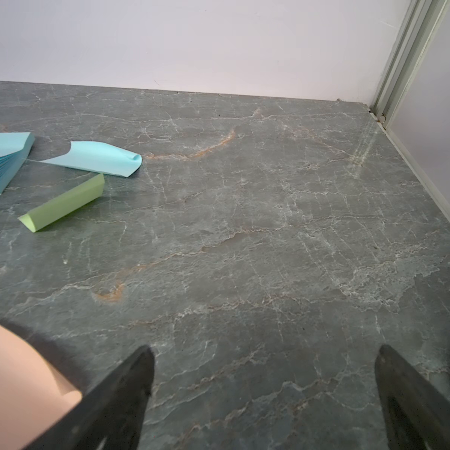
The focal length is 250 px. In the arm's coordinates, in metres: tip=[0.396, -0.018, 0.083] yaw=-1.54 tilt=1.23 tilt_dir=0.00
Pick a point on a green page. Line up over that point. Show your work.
Green page: at (41, 216)
Where the gripper would land: (254, 402)
Gap right in the picture ≈ -0.172 m
Gap up in the picture ≈ 0.107 m
Picture right, in the arm's axes = (cos(yaw), sin(yaw)) = (cos(-1.54), sin(-1.54)) = (0.031, -1.000)
Picture up, in the arm's axes = (-sin(yaw), cos(yaw)) = (1.000, 0.031)
Move = gap right × picture right + gap up × picture up = -0.172 × (0.031, -1.000) + 0.107 × (1.000, 0.031) = (0.102, 0.175) m
Goal = tip + move = (0.396, -0.018) + (0.102, 0.175) = (0.498, 0.157) m
Length of the move = √(0.102² + 0.175²) = 0.203 m
Already lined up (within 0.02 m)? 0.203 ≥ 0.02, so no
